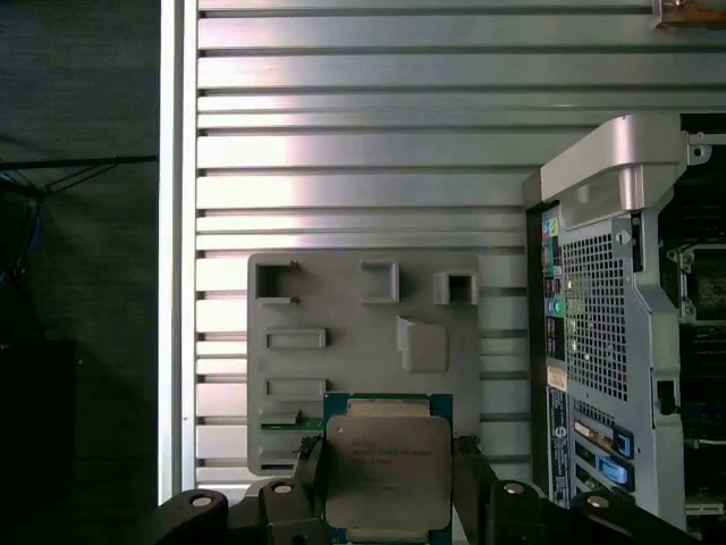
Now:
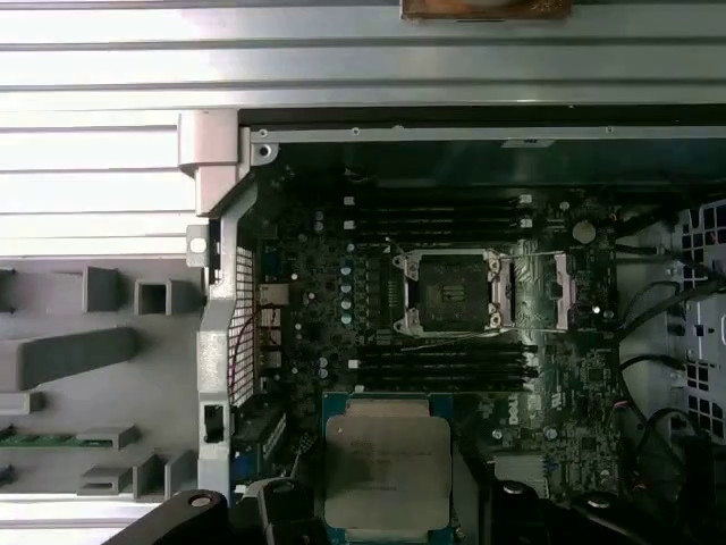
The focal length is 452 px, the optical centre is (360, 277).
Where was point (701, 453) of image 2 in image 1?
out of view
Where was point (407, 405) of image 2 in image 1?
on the gripper
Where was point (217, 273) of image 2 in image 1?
[640, 261]
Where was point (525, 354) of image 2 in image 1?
out of view
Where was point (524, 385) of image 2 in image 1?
out of view
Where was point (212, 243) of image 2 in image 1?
[634, 235]
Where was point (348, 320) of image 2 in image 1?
hidden
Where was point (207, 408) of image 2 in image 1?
[660, 383]
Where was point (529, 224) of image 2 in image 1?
out of view
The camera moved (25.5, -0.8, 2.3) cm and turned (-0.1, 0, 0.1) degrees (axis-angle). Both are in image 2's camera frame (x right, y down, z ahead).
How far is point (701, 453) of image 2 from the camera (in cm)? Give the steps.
In image 1: out of view, so can't triangulate
Depth ≈ 32.0 cm
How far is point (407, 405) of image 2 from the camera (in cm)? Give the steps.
In image 1: it moves with the camera, so can't triangulate
Depth ≈ 15.8 cm
